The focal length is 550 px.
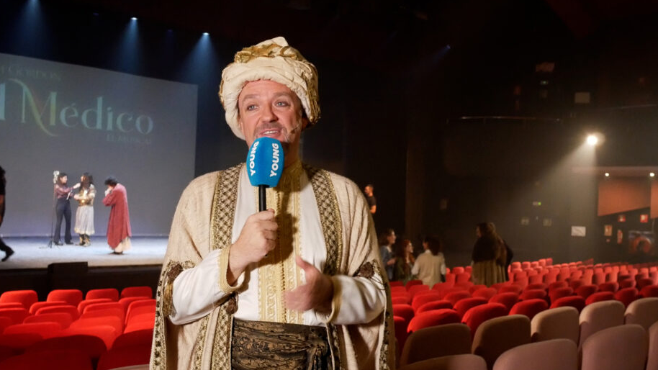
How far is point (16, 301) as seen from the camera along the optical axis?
4937 millimetres

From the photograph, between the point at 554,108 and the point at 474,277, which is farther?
the point at 554,108

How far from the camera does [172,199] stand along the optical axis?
10.6m

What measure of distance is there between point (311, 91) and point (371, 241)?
15.9 inches

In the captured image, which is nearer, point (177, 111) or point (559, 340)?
point (559, 340)

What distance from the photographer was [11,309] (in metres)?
3.81

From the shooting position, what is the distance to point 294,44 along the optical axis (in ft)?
35.1

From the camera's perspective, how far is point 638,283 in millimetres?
6632

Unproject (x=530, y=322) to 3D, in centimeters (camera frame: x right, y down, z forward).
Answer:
(117, 79, 321)

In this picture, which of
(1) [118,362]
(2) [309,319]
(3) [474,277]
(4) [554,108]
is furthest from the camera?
(4) [554,108]

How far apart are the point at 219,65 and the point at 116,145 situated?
8.71 feet

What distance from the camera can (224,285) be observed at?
3.85 ft

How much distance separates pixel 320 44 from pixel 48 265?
644 cm

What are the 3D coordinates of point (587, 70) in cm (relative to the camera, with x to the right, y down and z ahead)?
(703, -312, 1520)

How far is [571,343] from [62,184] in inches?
352

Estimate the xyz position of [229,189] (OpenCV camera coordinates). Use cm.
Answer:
(-25, 1, 139)

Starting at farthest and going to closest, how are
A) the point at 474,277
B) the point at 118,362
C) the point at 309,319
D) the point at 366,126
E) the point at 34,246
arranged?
the point at 366,126 > the point at 34,246 > the point at 474,277 > the point at 118,362 > the point at 309,319

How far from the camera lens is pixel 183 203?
1350 millimetres

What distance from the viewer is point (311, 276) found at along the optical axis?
114 centimetres

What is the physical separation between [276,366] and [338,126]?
1074 cm

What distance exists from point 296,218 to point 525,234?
15514 mm

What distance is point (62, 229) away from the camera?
32.0 ft

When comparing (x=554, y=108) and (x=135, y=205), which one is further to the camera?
(x=554, y=108)
